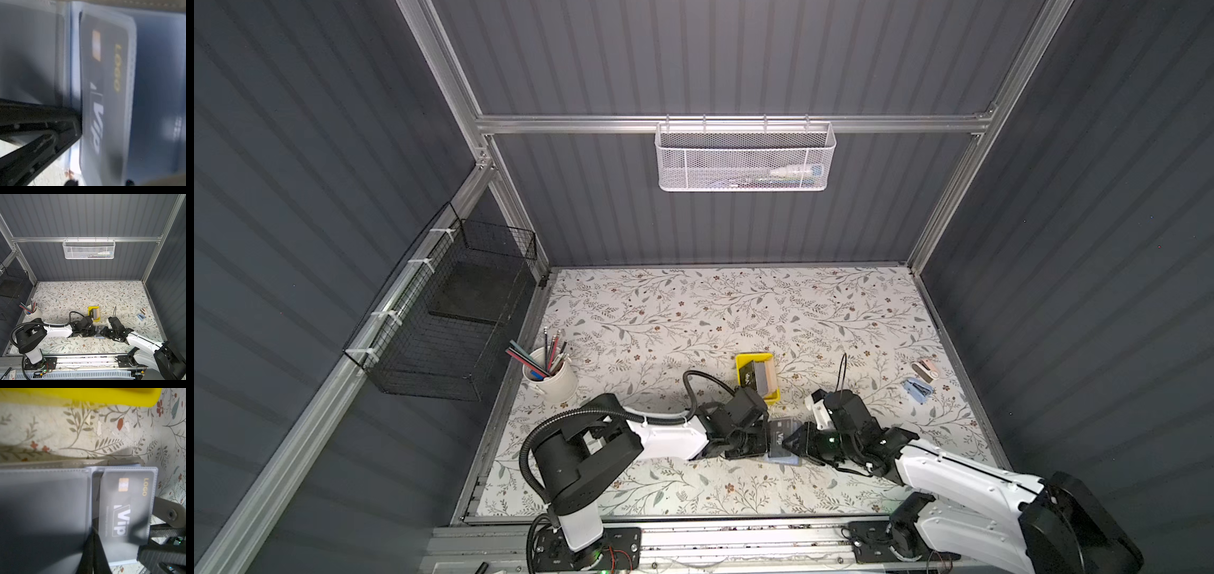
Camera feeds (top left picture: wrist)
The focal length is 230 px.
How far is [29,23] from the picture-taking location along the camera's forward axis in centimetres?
13.1

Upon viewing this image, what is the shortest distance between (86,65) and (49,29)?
0.03m

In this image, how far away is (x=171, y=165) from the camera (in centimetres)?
9.6

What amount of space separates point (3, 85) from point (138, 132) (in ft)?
0.34

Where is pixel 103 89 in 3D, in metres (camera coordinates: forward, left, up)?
(0.097, -0.004, 0.002)

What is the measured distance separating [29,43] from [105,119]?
6.8 centimetres

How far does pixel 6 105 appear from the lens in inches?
4.88

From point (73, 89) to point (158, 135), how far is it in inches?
2.08

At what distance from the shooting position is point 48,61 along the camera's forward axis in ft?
0.43

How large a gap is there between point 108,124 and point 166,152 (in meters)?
0.03

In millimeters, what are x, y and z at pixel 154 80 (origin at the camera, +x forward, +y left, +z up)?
(90, -24, 5)

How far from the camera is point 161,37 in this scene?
3.27 inches

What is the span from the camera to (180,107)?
0.09m

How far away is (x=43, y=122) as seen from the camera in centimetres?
12.7

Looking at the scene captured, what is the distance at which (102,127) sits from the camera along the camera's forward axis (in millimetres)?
103

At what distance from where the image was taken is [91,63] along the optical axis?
106mm

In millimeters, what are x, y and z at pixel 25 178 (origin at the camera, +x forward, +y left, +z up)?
(133, 36, -42)
